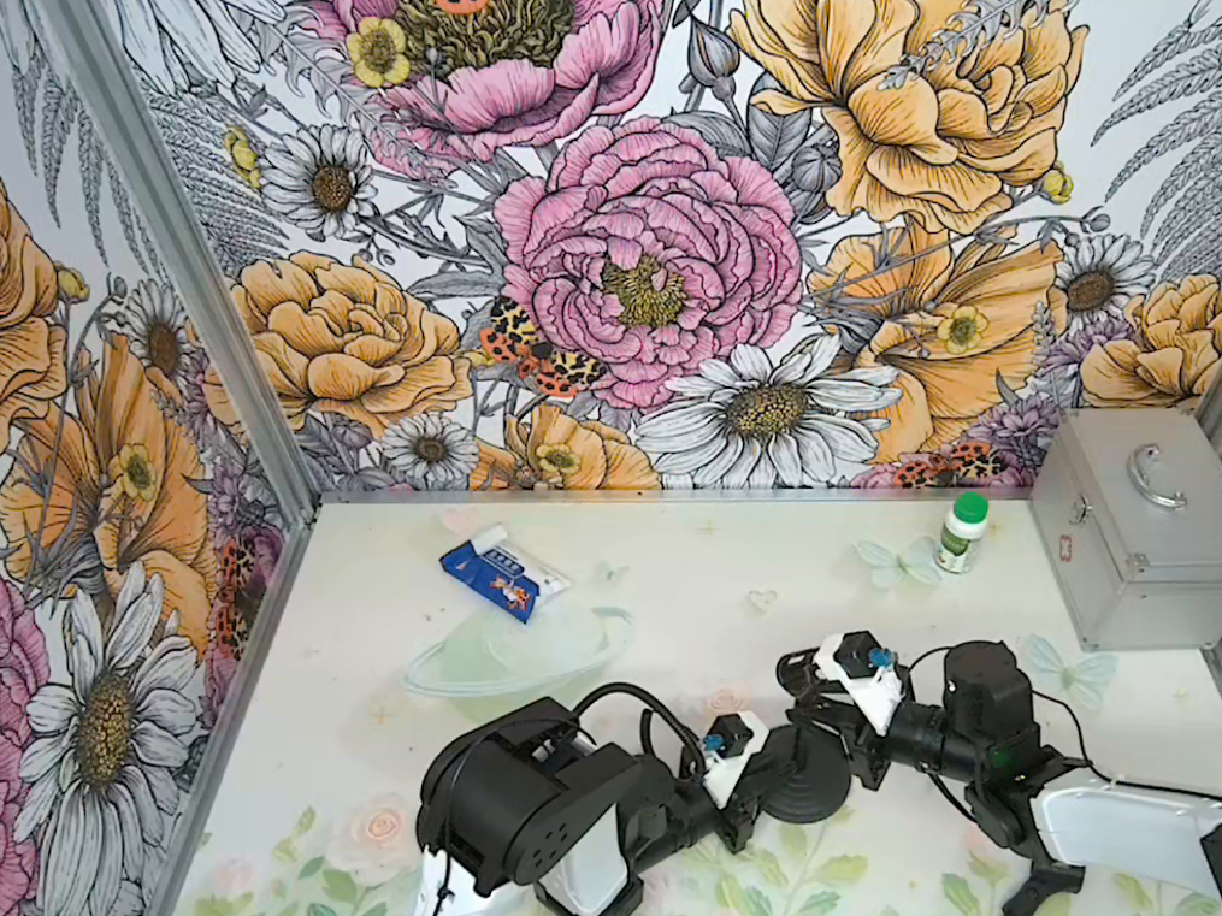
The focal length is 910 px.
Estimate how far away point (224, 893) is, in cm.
89.3
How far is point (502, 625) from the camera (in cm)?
109.7
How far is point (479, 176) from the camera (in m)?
0.937
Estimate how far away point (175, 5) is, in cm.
81.7
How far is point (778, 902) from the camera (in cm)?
89.1
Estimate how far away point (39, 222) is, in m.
0.784
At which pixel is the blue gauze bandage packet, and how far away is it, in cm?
(518, 584), 109.8 cm
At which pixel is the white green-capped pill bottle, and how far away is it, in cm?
(966, 521), 109.1 cm
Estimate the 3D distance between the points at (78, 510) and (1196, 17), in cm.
111.1
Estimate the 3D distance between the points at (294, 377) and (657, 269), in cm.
47.6
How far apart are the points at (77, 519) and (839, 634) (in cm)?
69.3
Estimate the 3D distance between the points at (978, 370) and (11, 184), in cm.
97.7
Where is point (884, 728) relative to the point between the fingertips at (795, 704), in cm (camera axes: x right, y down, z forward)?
7.0, 1.0, -8.1
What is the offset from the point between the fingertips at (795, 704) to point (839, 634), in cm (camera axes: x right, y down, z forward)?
2.8, -7.3, -10.0
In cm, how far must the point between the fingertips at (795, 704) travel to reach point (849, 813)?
15.5
